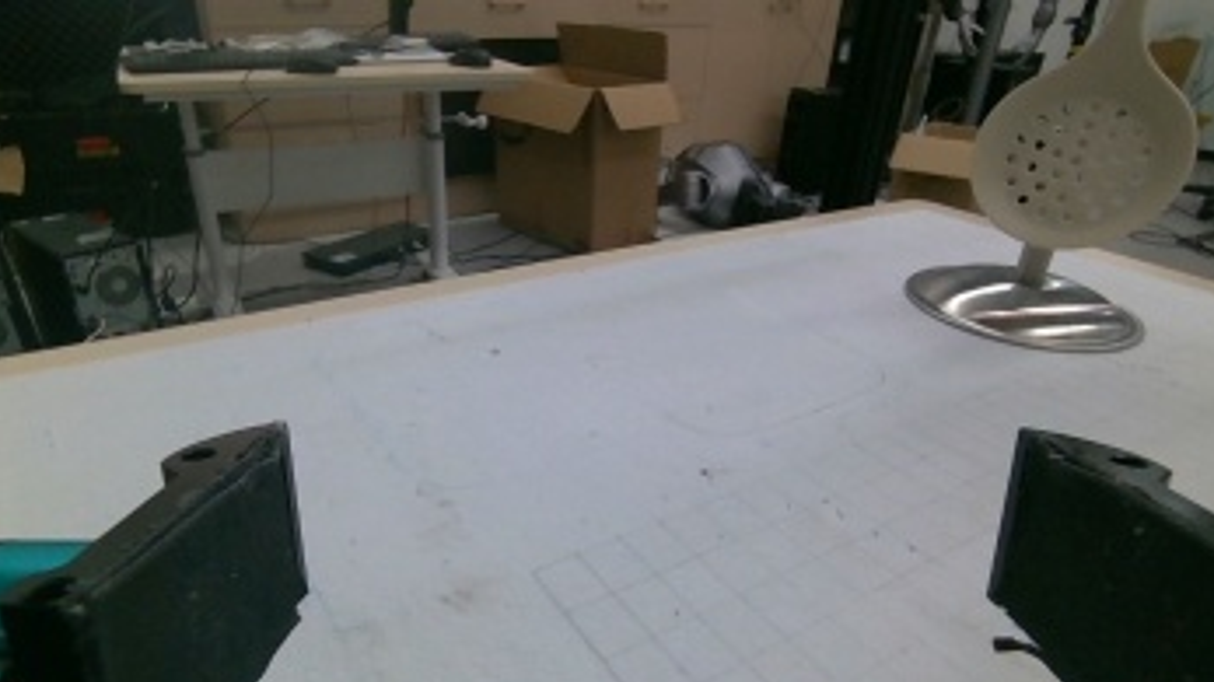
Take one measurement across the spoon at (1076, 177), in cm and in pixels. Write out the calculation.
True size: about 10.5 cm
Edge pixels: (982, 132), (1156, 215)
Apparent size = sqrt((1156 - 982)^2 + (215 - 132)^2) = 193 px
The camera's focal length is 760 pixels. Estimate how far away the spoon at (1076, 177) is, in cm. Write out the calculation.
Distance = focal length * true size / apparent size = 760 * 10.5 / 193 = 41.3 cm
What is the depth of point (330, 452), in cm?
34.4
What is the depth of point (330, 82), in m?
1.452
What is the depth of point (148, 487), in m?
0.317
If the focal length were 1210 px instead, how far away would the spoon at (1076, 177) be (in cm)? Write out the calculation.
Distance = focal length * true size / apparent size = 1210 * 10.5 / 193 = 65.8 cm
